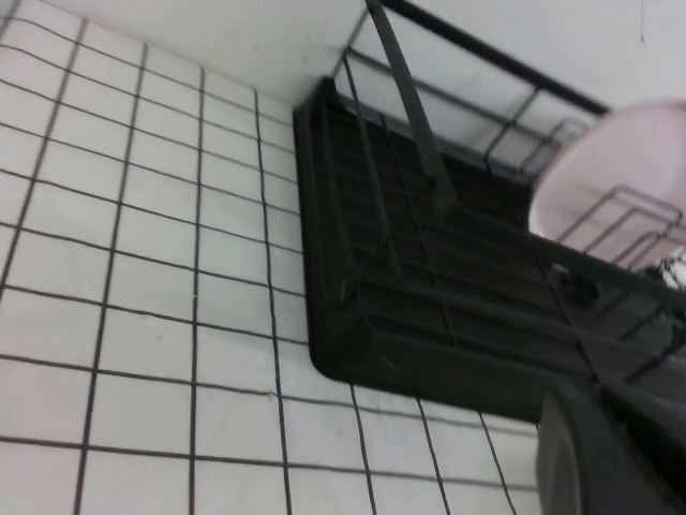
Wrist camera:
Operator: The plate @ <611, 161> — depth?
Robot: 55.1 centimeters
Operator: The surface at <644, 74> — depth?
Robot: 60.2 centimeters
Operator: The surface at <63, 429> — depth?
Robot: 30.6 centimeters
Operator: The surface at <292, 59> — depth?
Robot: 57.4 centimeters
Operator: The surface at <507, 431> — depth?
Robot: 45.4 centimeters
